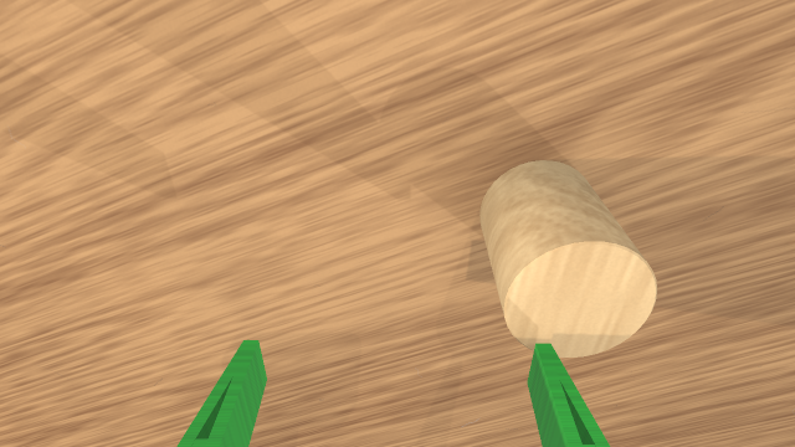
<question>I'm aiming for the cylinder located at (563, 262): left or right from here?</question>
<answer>right</answer>
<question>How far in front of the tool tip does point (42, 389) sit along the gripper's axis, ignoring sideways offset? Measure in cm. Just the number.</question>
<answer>4.8</answer>
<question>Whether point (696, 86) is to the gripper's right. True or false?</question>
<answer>true</answer>
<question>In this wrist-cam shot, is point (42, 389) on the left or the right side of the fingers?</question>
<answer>left</answer>
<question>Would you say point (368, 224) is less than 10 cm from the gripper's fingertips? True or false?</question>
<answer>true</answer>
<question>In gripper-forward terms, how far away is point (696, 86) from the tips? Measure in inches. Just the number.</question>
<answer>2.1</answer>
